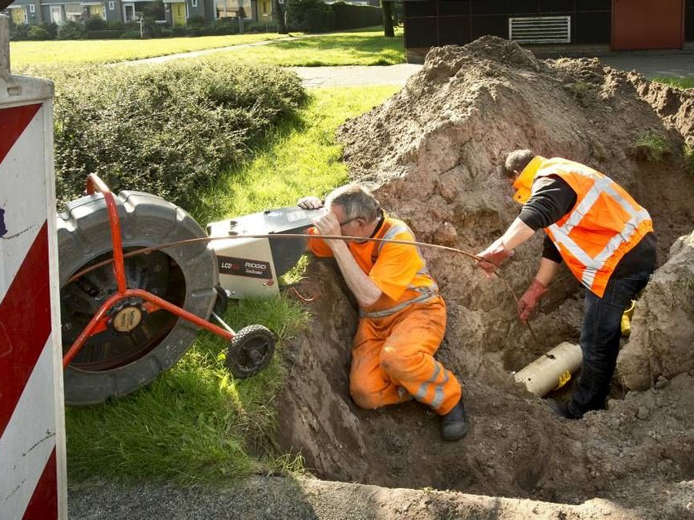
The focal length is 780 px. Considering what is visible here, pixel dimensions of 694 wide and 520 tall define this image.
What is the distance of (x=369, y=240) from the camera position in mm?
4990

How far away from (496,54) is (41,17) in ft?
199

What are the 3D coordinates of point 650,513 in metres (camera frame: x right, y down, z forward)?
(1.49, 1.25, 3.79)

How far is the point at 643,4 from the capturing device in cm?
1903

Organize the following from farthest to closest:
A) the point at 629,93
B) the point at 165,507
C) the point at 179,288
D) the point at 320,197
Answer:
1. the point at 629,93
2. the point at 320,197
3. the point at 179,288
4. the point at 165,507

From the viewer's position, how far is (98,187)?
13.4 feet

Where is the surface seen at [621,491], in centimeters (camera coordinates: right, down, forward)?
(164, 139, 463)

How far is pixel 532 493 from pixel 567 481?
239 mm

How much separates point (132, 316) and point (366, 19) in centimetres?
4867

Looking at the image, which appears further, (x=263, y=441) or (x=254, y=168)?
(x=254, y=168)

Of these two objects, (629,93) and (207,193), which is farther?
(629,93)

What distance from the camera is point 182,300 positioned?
15.3 feet

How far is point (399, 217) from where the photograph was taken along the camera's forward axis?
6.77m

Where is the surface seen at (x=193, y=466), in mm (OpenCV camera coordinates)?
(-775, 1046, 3988)

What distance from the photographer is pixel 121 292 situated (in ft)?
13.4

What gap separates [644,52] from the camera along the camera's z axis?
62.9 feet

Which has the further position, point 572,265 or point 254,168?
point 254,168

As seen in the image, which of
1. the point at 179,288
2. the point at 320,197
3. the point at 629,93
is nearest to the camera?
the point at 179,288

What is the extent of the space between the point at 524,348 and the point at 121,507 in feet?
14.9

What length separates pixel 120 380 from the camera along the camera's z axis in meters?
4.35

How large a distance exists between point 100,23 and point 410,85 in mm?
47581

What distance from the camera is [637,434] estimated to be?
5.41 metres

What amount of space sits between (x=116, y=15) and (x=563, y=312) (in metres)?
58.9
